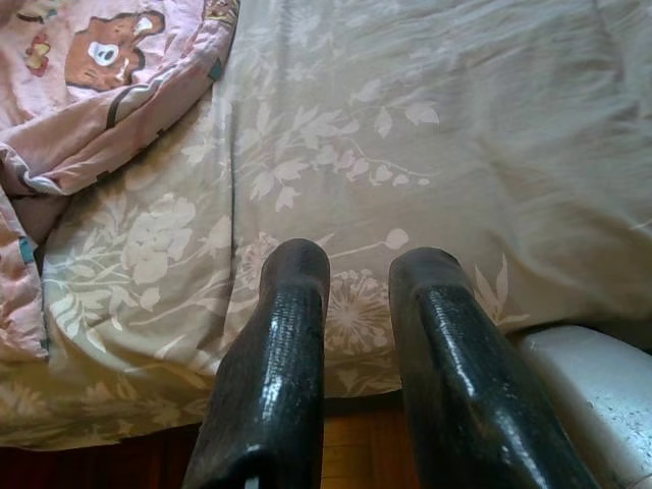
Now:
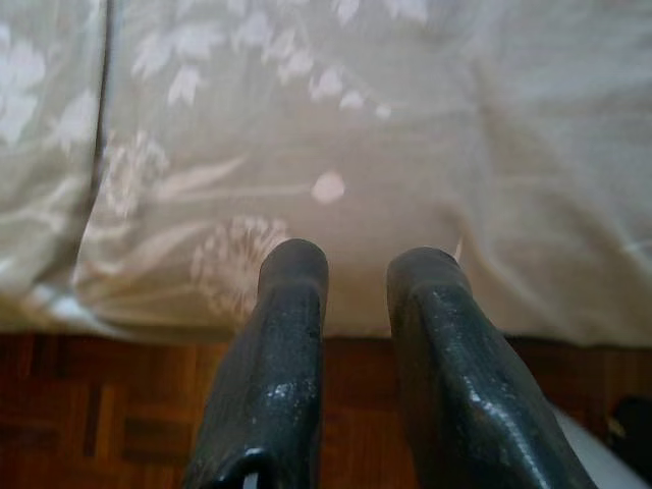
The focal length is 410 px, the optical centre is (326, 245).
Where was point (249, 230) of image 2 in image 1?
[345, 281]
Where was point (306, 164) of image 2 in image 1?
[377, 227]
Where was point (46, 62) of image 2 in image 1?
[196, 206]
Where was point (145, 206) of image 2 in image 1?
hidden
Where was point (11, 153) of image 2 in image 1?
[177, 264]
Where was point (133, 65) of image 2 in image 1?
[251, 194]
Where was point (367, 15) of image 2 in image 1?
[399, 128]
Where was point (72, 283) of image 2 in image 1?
[221, 348]
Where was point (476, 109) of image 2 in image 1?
[488, 164]
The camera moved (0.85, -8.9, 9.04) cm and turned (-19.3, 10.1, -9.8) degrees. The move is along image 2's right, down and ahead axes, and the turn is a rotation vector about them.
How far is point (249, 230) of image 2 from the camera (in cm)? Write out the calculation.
In image 1: (345, 281)
Lens distortion: small
Without the rotation = (345, 281) rotated by (19.3, -10.1, 9.8) degrees = (277, 137)
Disparity in y = 137 − 230 = -93 px
Pixels from centre = 137 − 245 = -108 px
Depth = (focal length × move down − pixels from centre × move ahead) ÷ disparity = (410 × (-8.9) − (-108) × 9.04) ÷ (-93) = (-3649 − (-976.32)) ÷ (-93) = -2672.68 ÷ (-93) = 28.7 cm
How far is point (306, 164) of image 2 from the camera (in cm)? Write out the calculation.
In image 1: (377, 227)
Lens distortion: small
Without the rotation = (377, 227) rotated by (19.3, -10.1, 9.8) degrees = (320, 85)
Disparity in y = 85 − 164 = -79 px
Pixels from centre = 85 − 245 = -160 px
Depth = (focal length × move down − pixels from centre × move ahead) ÷ disparity = (410 × (-8.9) − (-160) × 9.04) ÷ (-79) = (-3649 − (-1446.4)) ÷ (-79) = -2202.6 ÷ (-79) = 27.9 cm
